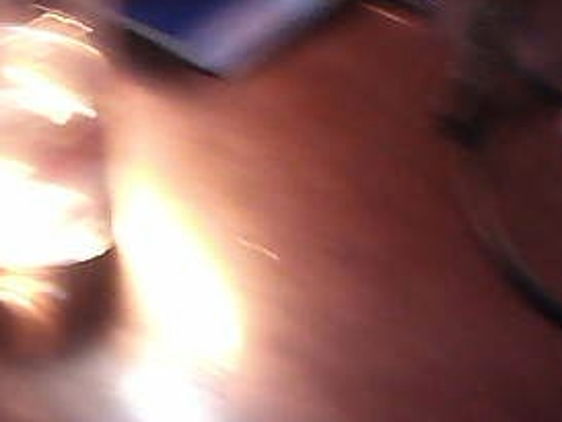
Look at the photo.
Question: depth of the cup at column 7, row 132
No need to be exact. Reply in plain English.
Answer: Looking through the camera, the cup at column 7, row 132 is about 302 millimetres away.

Question: Taking depth into account, what's the distance between the cup at column 7, row 132 and the spot at column 256, row 213? No need to be exact. Reply in plain English.
Answer: The distance from the cup at column 7, row 132 to the spot at column 256, row 213 is 104 millimetres.

Question: What depth does the camera see the spot at column 355, row 211 at? No need to be exact. Reply in plain English.
Answer: Relative to the camera, the spot at column 355, row 211 sits at a depth of 365 millimetres.

Question: Which sits further from the lens, the spot at column 101, row 305 or the spot at column 190, row 122? Reply in plain English.
Answer: In terms of distance to the camera, between the spot at column 190, row 122 and the spot at column 101, row 305 the larger belongs to the spot at column 190, row 122.

Question: Estimate the real-world distance between the spot at column 101, row 305 and the spot at column 521, row 350. No need to be exact. Reply in plain English.
Answer: Taking depth into account, the spot at column 101, row 305 and the spot at column 521, row 350 are 142 millimetres apart.

Question: At what distance from the camera does the spot at column 521, row 350 appear? No need to be exact. Reply in plain English.
Answer: Looking through the camera, the spot at column 521, row 350 is about 313 millimetres away.

Question: How far is the spot at column 256, row 213 from where the picture was taken? No need to be exact. Reply in plain English.
Answer: From the viewpoint of this photo, the spot at column 256, row 213 is 363 millimetres away.

Question: Say which is nearer to the lens: the spot at column 320, row 29 or the spot at column 499, row 408. Reply in plain English.
Answer: Out of the spot at column 320, row 29 and the spot at column 499, row 408, closest to the camera is the spot at column 499, row 408.

